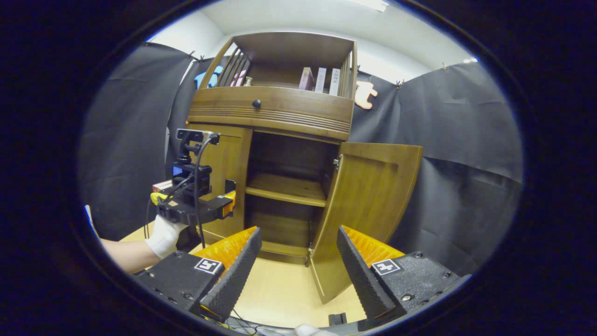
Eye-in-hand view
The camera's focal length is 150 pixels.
1. how far away is point (x=356, y=99) from the camera in this shot
Answer in centimeters. No need to be exact. Just the number.
88
2. how far away is point (x=239, y=230) from the camera in this shot
Answer in centimeters. No need to be exact. Just the number.
49
3. how far away is the round knob at (x=256, y=104) from the camera in this shot
Answer in centimeters. No need to be exact. Just the number.
38
4. how far away is point (x=406, y=101) from the camera in this shot
Answer in centimeters. No need to be exact. Just the number.
80
5. how far away is point (x=371, y=251) from the camera in this shot
Answer in centimeters. No need to be exact. Just the number.
9
6. how far away is point (x=230, y=136) from the camera in this shot
Answer in centimeters. No need to be exact. Just the number.
42
